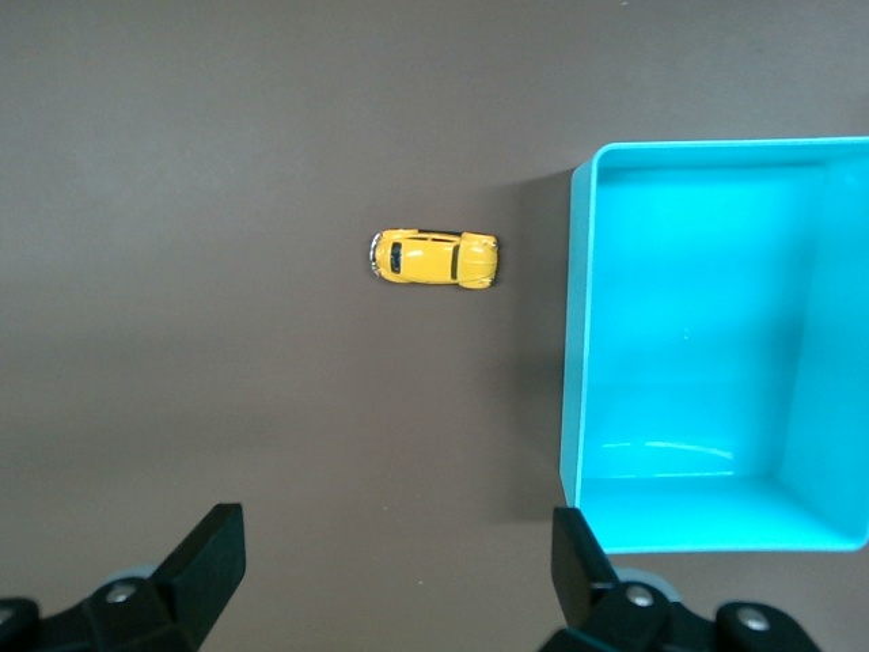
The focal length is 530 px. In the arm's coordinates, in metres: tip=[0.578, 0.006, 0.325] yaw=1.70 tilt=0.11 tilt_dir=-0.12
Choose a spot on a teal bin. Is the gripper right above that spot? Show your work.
Teal bin: at (576, 340)
Where the gripper would land: (431, 314)
Error right in the picture ≈ 0.119 m
Error up in the picture ≈ -0.010 m
Picture right, in the arm's axes = (cos(yaw), sin(yaw)) = (cos(1.70), sin(1.70)) = (-0.129, 0.992)
Picture up, in the arm's axes = (-sin(yaw), cos(yaw)) = (-0.992, -0.129)
Move = error right · picture right + error up · picture up = 0.119 · (-0.129, 0.992) + (-0.010) · (-0.992, -0.129) = (-0.005, 0.119) m
Target = tip + move = (0.578, 0.006) + (-0.005, 0.119) = (0.573, 0.125) m
Length of the move = √((-0.005)² + 0.119²) = 0.119 m
Lined up (within 0.02 m)? 0.119 ≥ 0.02, so no
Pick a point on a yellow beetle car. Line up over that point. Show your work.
Yellow beetle car: at (436, 258)
Where the gripper would land: (431, 314)
Error right in the picture ≈ 0.005 m
Error up in the picture ≈ 0.054 m
Picture right, in the arm's axes = (cos(yaw), sin(yaw)) = (cos(1.70), sin(1.70)) = (-0.129, 0.992)
Picture up, in the arm's axes = (-sin(yaw), cos(yaw)) = (-0.992, -0.129)
Move = error right · picture right + error up · picture up = 0.005 · (-0.129, 0.992) + 0.054 · (-0.992, -0.129) = (-0.054, -0.002) m
Target = tip + move = (0.578, 0.006) + (-0.054, -0.002) = (0.524, 0.004) m
Length of the move = √((-0.054)² + (-0.002)²) = 0.054 m
Lined up before moving (within 0.02 m)? 0.054 ≥ 0.02, so no
